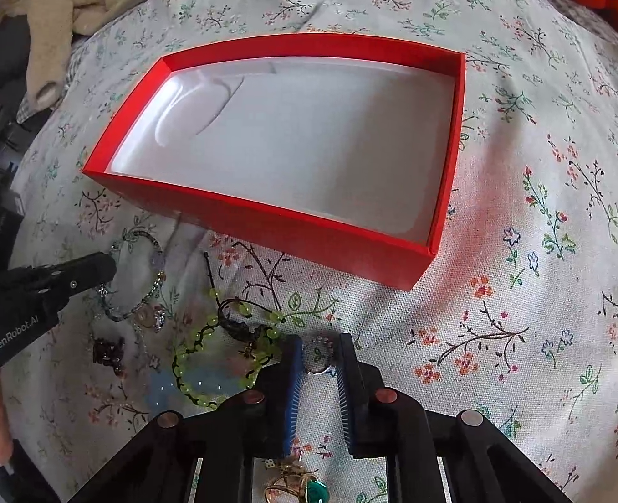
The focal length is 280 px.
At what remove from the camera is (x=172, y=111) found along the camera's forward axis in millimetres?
145

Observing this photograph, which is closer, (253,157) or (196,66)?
(253,157)

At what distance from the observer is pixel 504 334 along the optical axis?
0.339 feet

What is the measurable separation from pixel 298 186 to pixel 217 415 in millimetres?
82

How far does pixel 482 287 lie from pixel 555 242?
0.192ft

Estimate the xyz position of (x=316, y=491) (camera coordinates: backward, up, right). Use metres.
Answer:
(-0.087, -0.101, 0.002)

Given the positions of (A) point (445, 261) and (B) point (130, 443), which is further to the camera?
(A) point (445, 261)

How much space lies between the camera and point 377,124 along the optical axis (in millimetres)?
100

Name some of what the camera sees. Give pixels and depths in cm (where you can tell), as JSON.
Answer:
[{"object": "green beaded bracelet", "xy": [209, 352]}, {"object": "small silver ring", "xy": [319, 353]}, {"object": "green stone", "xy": [318, 495], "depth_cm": 8.5}]

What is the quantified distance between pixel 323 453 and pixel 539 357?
0.114 m

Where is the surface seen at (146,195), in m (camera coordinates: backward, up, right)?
(-0.117, 0.028, -0.077)

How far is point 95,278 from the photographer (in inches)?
5.55

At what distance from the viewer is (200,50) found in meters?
0.127

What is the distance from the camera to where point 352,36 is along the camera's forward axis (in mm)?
96

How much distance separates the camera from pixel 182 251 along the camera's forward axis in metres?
0.150

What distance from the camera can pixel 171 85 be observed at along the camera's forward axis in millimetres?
144

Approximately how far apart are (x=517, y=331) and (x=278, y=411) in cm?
11.3

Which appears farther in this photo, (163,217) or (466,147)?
(163,217)
